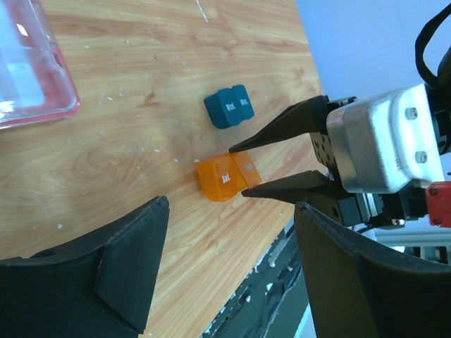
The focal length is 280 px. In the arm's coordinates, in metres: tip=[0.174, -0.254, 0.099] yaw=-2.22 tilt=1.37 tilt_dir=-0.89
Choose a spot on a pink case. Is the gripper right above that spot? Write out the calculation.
Pink case: pixel (38, 91)
Spot straight below the gripper: (133, 223)
Offset right in the image ≈ -0.083 m
Offset up in the image ≈ 0.063 m
Image right, in the arm's axes = (cos(yaw), sin(yaw)) = (cos(-2.22), sin(-2.22)) = (-0.605, -0.797)
Image up, in the arm's axes = (-sin(yaw), cos(yaw)) = (0.797, -0.605)
Move = offset right × image right + offset up × image up = -0.083 × (-0.605, -0.797) + 0.063 × (0.797, -0.605) = (0.100, 0.028) m
Goal = tip + move = (0.174, -0.254) + (0.100, 0.028) = (0.274, -0.226) m
Length of the move = √(0.100² + 0.028²) = 0.104 m
Lined up (within 0.02 m)? 0.104 ≥ 0.02, so no
